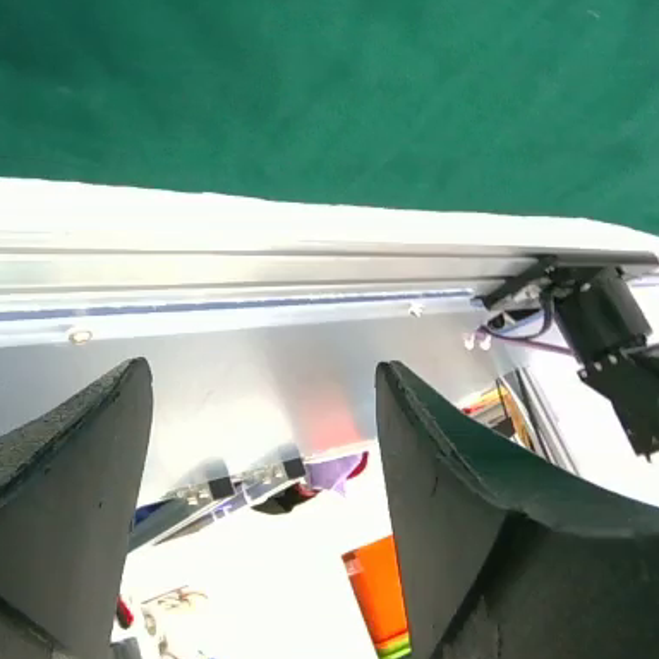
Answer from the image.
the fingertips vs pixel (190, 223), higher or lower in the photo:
lower
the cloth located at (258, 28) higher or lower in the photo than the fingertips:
higher
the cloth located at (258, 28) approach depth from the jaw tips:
0.081 m
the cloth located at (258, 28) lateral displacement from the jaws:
0.004 m to the left
